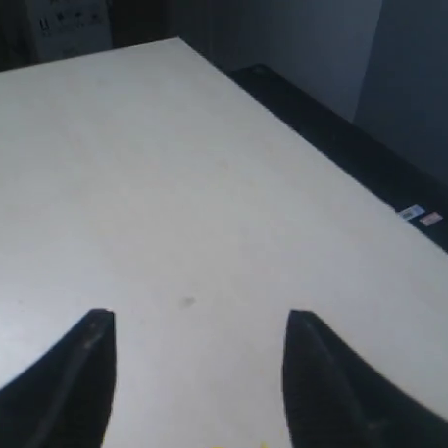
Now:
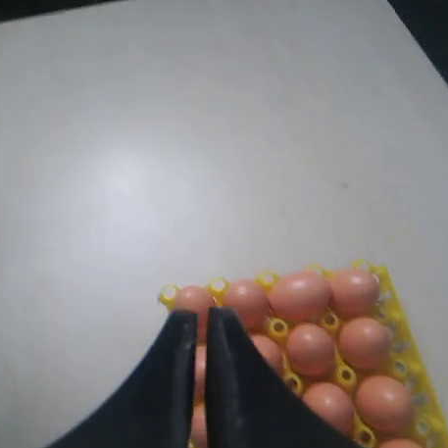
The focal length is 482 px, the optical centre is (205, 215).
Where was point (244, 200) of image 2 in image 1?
out of view
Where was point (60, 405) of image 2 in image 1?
out of view
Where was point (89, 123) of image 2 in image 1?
out of view
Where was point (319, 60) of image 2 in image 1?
[117, 125]
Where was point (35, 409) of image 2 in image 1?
out of view
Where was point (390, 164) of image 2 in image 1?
[232, 241]
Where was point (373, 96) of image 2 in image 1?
[196, 158]
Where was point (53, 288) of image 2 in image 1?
out of view
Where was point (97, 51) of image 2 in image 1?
out of view
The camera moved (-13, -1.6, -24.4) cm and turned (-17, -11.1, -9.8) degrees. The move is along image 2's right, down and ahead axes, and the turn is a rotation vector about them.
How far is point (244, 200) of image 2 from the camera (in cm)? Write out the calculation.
Same point in image 1: out of view, so can't triangulate
Depth by eye ≈ 57.5 cm
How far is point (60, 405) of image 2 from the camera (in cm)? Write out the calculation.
Same point in image 1: out of view, so can't triangulate
Depth by eye ≈ 46.3 cm
